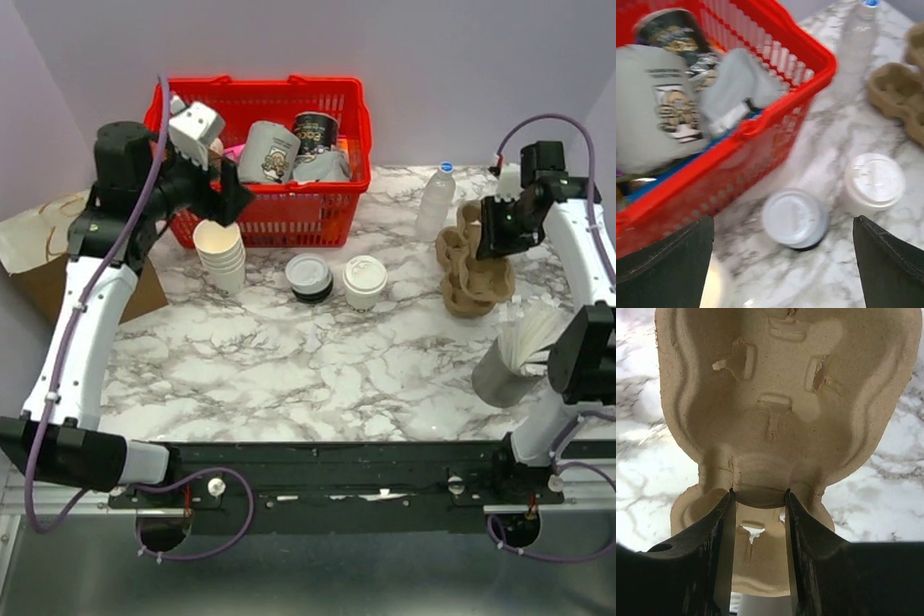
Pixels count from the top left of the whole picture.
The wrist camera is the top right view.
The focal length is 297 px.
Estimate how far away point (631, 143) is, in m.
0.305
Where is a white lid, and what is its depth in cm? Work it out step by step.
Position in the image: (794, 220)
Endpoints: (764, 203), (826, 234)
Apparent size = sqrt((826 - 764)**2 + (234 - 203)**2) = 69 px
Real size ~ 11.1 cm
Distance = focal length * real size / apparent size = 297 * 11.1 / 69 = 47.8 cm
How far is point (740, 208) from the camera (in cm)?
51.5
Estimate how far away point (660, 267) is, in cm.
8.9
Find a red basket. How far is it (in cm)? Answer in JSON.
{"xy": [816, 52], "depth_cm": 35.4}
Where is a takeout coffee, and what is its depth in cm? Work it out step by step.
Position in the image: (874, 181)
Endpoints: (843, 188), (904, 180)
Apparent size = sqrt((904 - 843)**2 + (188 - 180)**2) = 62 px
Real size ~ 9.0 cm
Distance = focal length * real size / apparent size = 297 * 9.0 / 62 = 43.1 cm
